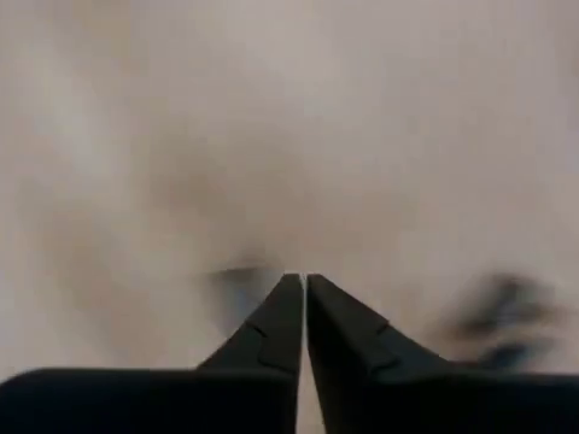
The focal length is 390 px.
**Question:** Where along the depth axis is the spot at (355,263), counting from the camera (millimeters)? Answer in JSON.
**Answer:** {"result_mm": 147}

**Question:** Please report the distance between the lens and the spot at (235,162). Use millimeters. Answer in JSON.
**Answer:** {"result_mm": 137}

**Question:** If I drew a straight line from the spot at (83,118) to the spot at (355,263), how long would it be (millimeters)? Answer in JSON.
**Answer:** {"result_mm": 109}

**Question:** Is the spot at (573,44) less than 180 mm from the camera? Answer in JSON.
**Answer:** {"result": true}

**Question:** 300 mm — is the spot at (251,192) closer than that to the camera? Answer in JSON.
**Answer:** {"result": true}

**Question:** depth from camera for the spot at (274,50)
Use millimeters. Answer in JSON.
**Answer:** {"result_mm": 131}

